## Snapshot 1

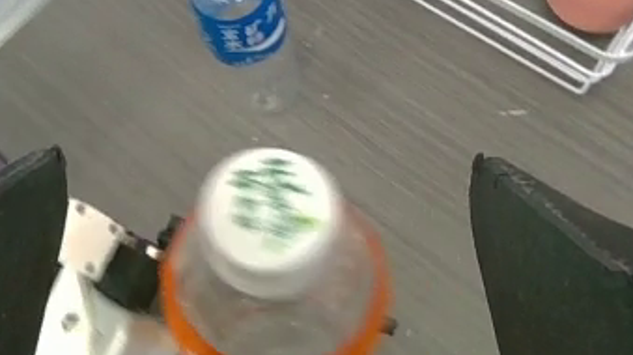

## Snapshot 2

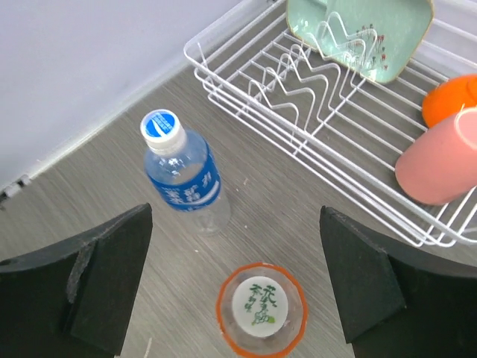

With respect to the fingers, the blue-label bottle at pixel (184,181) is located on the left.
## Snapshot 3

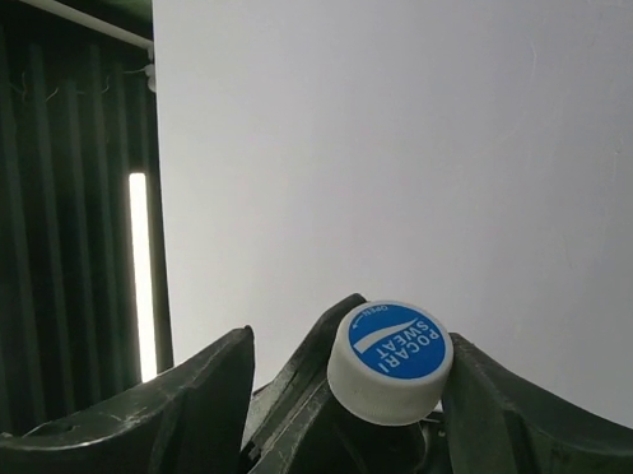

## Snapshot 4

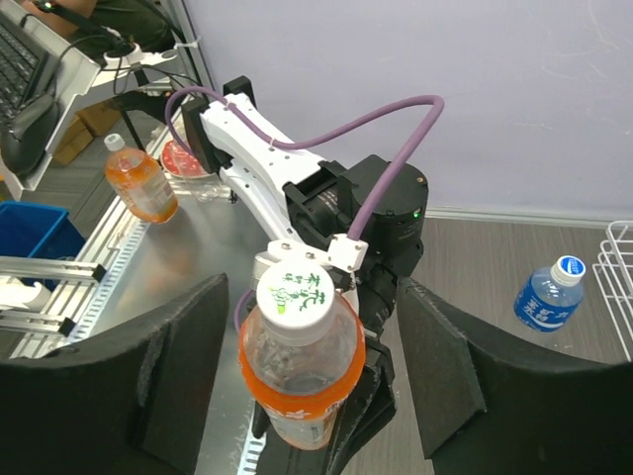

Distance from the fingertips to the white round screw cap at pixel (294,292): 1.0 centimeters.
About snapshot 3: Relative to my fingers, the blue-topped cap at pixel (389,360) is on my right.
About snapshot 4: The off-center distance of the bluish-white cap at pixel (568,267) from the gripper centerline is 28.9 centimeters to the right.
